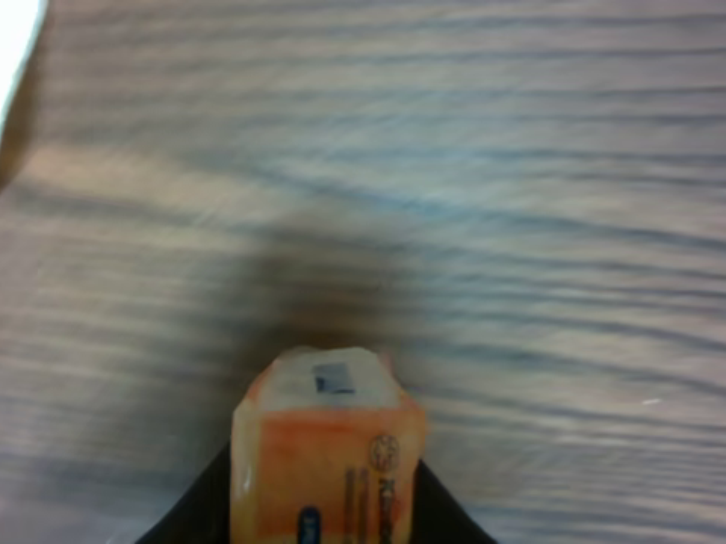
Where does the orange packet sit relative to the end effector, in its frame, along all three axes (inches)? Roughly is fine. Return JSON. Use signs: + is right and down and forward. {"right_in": 0, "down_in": -1, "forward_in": -1}
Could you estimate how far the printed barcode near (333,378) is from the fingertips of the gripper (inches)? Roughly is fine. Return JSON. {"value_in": 1}
